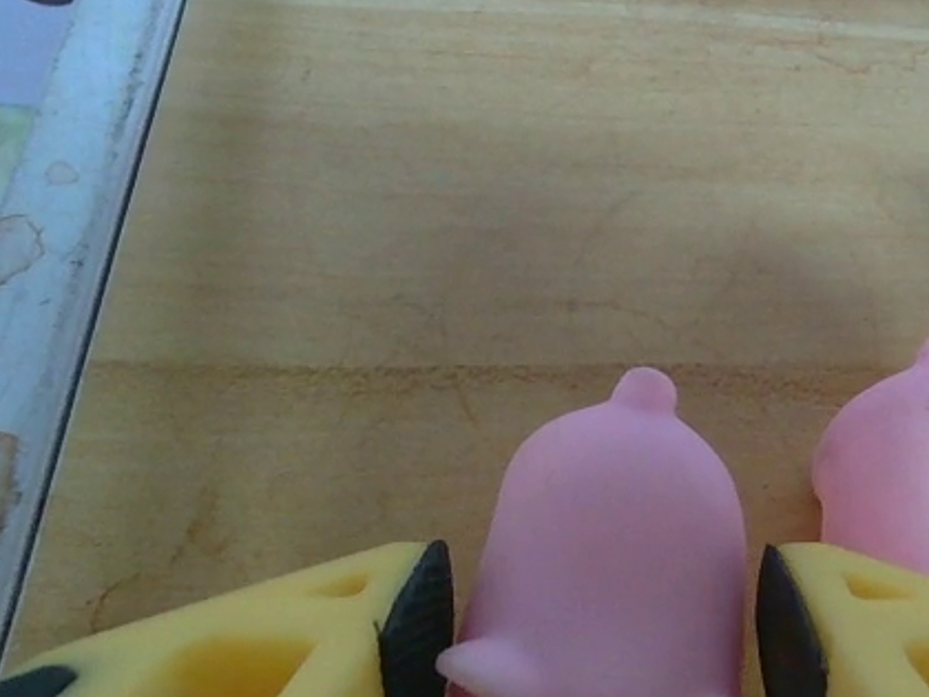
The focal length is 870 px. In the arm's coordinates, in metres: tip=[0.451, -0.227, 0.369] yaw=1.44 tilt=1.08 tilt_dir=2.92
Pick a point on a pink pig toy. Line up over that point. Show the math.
Pink pig toy: pixel (602, 569)
Where the gripper would land: (607, 530)
Error right in the image ≈ -0.003 m
Error up in the image ≈ -0.007 m
Image right, in the arm's axes = (cos(yaw), sin(yaw)) = (cos(1.44), sin(1.44)) = (0.130, 0.991)
Image up, in the arm's axes = (-sin(yaw), cos(yaw)) = (-0.991, 0.130)
Move = error right × image right + error up × image up = -0.003 × (0.130, 0.991) + (-0.007) × (-0.991, 0.130) = (0.007, -0.004) m
Goal = tip + move = (0.451, -0.227) + (0.007, -0.004) = (0.458, -0.231) m
Length of the move = √(0.007² + (-0.004)²) = 0.008 m
Already lined up (within 0.02 m)? 0.008 < 0.02, so yes
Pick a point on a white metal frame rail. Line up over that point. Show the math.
White metal frame rail: pixel (100, 217)
Where the gripper would land: (607, 530)
Error right in the image ≈ -0.060 m
Error up in the image ≈ 0.030 m
Image right, in the arm's axes = (cos(yaw), sin(yaw)) = (cos(1.44), sin(1.44)) = (0.130, 0.991)
Image up, in the arm's axes = (-sin(yaw), cos(yaw)) = (-0.991, 0.130)
Move = error right × image right + error up × image up = -0.060 × (0.130, 0.991) + 0.030 × (-0.991, 0.130) = (-0.038, -0.056) m
Goal = tip + move = (0.451, -0.227) + (-0.038, -0.056) = (0.413, -0.283) m
Length of the move = √((-0.038)² + (-0.056)²) = 0.068 m
Already lined up (within 0.02 m)? 0.068 ≥ 0.02, so no
